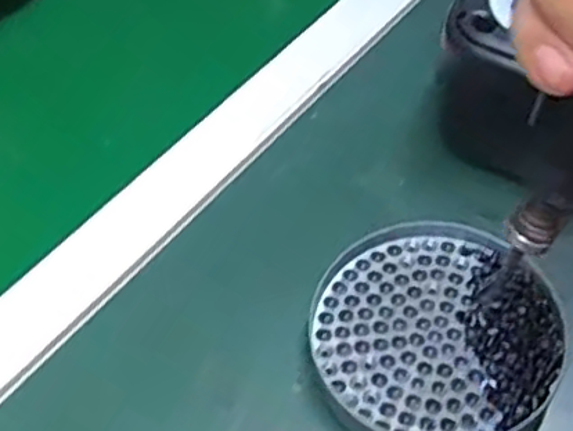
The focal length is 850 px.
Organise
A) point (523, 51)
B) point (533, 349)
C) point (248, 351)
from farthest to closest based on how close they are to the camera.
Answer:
point (248, 351) > point (533, 349) > point (523, 51)

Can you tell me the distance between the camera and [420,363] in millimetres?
382

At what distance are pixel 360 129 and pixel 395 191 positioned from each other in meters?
0.050

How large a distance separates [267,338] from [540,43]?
0.254 metres

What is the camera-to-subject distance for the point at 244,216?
0.456 m

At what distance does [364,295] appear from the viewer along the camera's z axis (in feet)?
1.328

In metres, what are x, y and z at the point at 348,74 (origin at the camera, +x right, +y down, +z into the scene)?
(0.038, -0.086, 0.516)

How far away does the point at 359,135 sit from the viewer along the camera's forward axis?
48.8 centimetres

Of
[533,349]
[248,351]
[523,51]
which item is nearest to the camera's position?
[523,51]

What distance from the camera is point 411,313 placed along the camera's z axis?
39.8 cm

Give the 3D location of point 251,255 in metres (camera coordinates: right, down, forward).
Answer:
(-0.018, 0.021, 0.444)

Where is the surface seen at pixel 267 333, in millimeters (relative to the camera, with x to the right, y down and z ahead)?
(-9, 58, 422)

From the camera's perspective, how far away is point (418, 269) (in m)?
0.413

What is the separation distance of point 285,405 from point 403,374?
0.187ft

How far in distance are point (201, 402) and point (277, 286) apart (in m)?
0.070

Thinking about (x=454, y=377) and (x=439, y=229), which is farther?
(x=439, y=229)

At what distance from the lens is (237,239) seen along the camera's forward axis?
0.449 m

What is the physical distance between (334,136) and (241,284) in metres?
0.107

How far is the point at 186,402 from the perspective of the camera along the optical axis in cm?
40.4

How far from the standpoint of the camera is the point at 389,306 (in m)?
0.401

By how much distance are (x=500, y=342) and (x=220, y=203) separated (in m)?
0.167

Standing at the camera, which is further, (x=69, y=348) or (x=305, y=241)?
(x=305, y=241)
